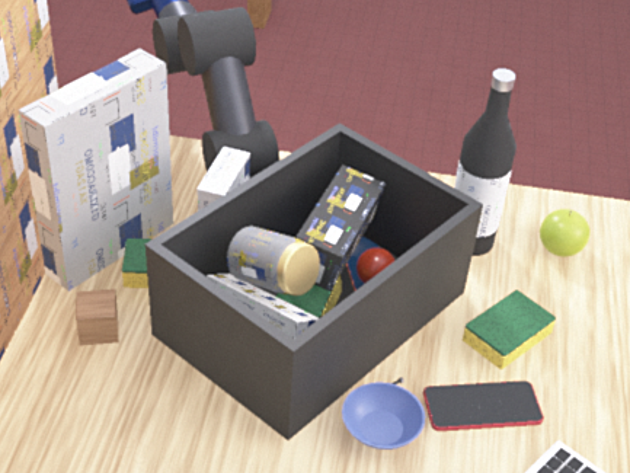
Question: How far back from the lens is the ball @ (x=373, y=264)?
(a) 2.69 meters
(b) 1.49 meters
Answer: (b) 1.49 meters

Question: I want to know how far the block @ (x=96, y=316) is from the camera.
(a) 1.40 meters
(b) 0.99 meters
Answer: (a) 1.40 meters

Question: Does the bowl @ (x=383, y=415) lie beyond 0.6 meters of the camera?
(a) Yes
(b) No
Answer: (a) Yes

